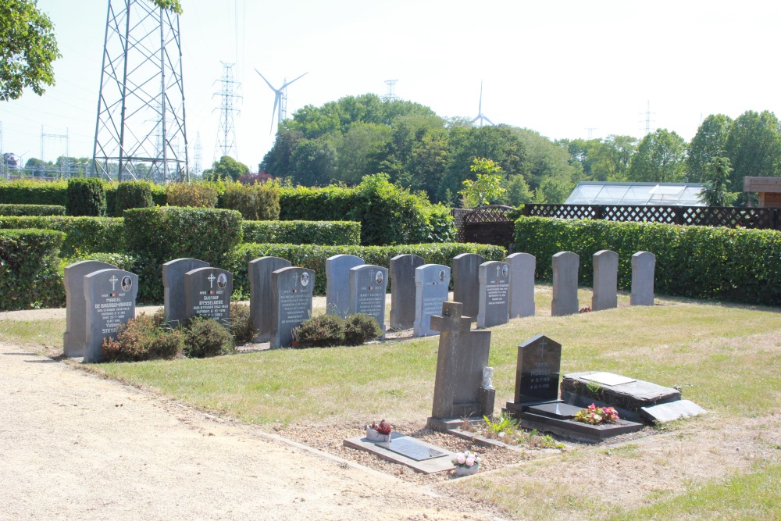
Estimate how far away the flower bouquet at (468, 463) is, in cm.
594.1
